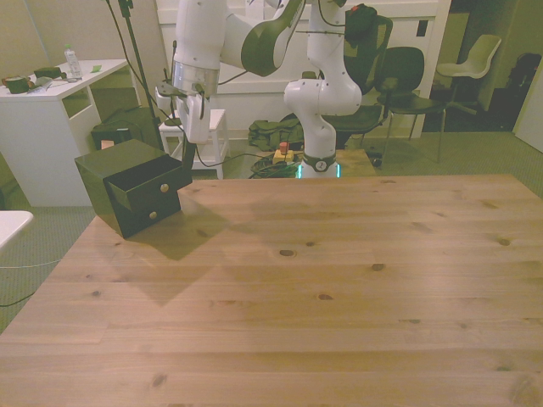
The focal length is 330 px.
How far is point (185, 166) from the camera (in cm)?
71.7
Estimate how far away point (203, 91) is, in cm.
57.4
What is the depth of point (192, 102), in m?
0.578
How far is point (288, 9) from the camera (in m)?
0.654
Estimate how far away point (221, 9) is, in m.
0.570
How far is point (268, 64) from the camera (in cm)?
62.8
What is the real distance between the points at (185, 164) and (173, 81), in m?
0.172
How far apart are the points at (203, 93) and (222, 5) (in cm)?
15.6
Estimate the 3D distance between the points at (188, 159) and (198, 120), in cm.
14.1
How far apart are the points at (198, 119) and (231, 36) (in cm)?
18.0
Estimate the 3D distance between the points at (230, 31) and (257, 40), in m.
0.063
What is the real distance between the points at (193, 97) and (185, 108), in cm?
6.4
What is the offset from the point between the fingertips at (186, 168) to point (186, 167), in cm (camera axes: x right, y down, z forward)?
0.3, -0.1, -1.0
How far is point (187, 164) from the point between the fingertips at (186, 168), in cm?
1.6
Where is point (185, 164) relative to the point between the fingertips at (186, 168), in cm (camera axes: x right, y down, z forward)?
0.2, -0.6, -1.5
